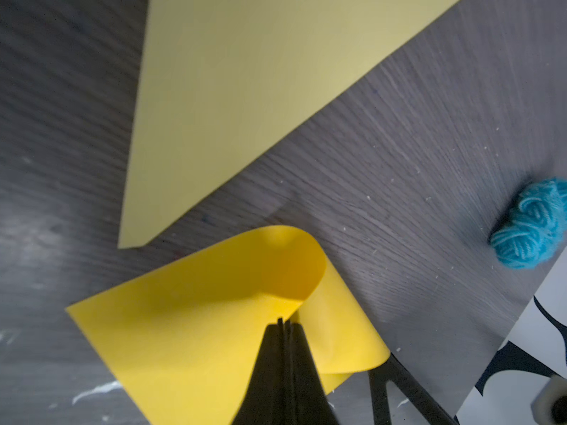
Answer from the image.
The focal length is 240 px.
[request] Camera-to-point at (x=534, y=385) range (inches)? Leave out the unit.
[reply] 17.8
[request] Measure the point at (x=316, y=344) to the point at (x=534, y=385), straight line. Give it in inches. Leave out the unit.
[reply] 23.8
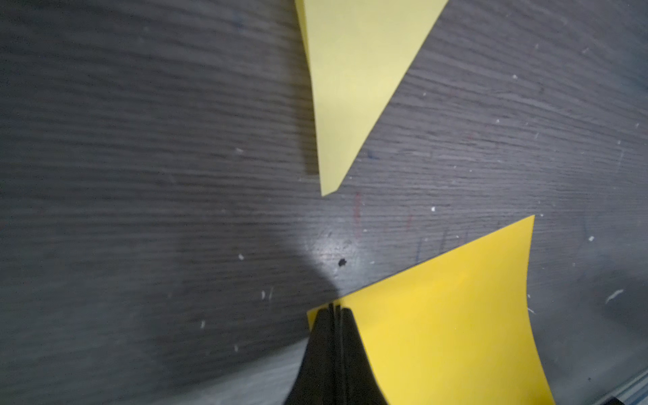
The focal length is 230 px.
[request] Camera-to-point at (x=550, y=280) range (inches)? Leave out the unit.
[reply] 6.5
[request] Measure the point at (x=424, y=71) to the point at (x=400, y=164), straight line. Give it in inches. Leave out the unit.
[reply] 1.3
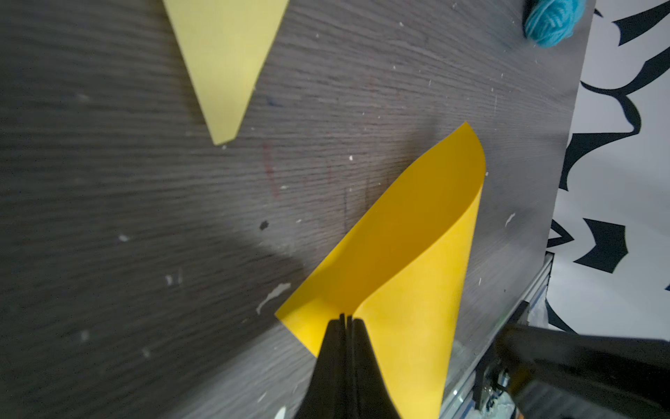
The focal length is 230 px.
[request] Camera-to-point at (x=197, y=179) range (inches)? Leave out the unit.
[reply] 2.9
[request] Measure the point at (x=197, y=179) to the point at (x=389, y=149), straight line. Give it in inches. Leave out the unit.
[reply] 3.6
